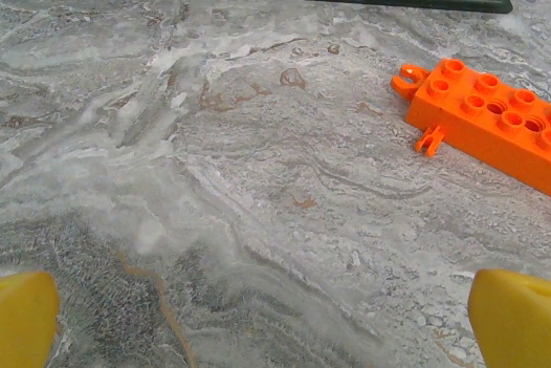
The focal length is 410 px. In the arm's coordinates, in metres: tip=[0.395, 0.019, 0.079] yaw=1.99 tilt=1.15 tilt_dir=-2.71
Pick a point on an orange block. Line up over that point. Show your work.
Orange block: at (530, 137)
Where the gripper would land: (263, 359)
Error right in the picture ≈ 0.112 m
Error up in the picture ≈ 0.078 m
Picture right, in the arm's axes = (cos(yaw), sin(yaw)) = (cos(1.99), sin(1.99)) = (-0.407, 0.913)
Picture up, in the arm's axes = (-sin(yaw), cos(yaw)) = (-0.913, -0.407)
Move = error right × picture right + error up × picture up = 0.112 × (-0.407, 0.913) + 0.078 × (-0.913, -0.407) = (-0.117, 0.071) m
Goal = tip + move = (0.395, 0.019) + (-0.117, 0.071) = (0.278, 0.090) m
Distance to move = √((-0.117)² + 0.071²) = 0.137 m
Lined up before moving (within 0.02 m)? 0.137 ≥ 0.02, so no
